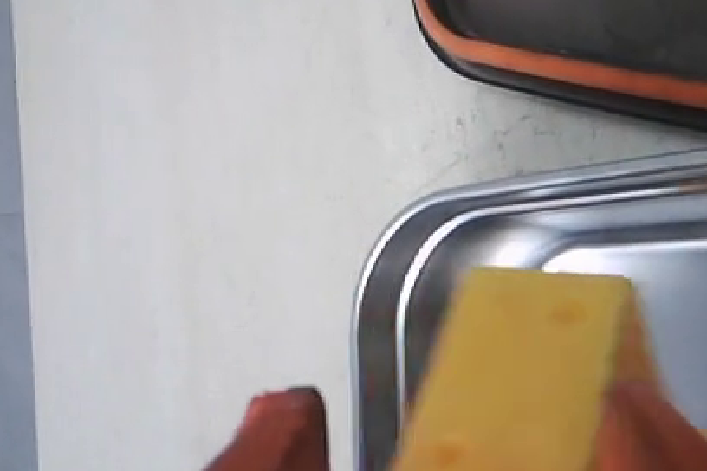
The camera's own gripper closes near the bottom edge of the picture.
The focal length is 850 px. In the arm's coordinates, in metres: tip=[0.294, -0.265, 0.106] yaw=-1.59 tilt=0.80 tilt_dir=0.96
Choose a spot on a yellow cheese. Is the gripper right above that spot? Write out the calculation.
Yellow cheese: at (517, 400)
Spot straight below the gripper: (495, 444)
Error right in the picture ~ -0.001 m
Error up in the picture ~ 0.006 m
Picture right, in the arm's axes = (cos(yaw), sin(yaw)) = (cos(-1.59), sin(-1.59)) = (-0.019, -1.000)
Picture up, in the arm's axes = (-sin(yaw), cos(yaw)) = (1.000, -0.019)
Move = error right * picture right + error up * picture up = -0.001 * (-0.019, -1.000) + 0.006 * (1.000, -0.019) = (0.006, 0.001) m
Target = tip + move = (0.294, -0.265) + (0.006, 0.001) = (0.300, -0.264) m
Distance to move = sqrt(0.006**2 + 0.001**2) = 0.006 m
Lined up (within 0.02 m)? 0.006 < 0.02, so yes
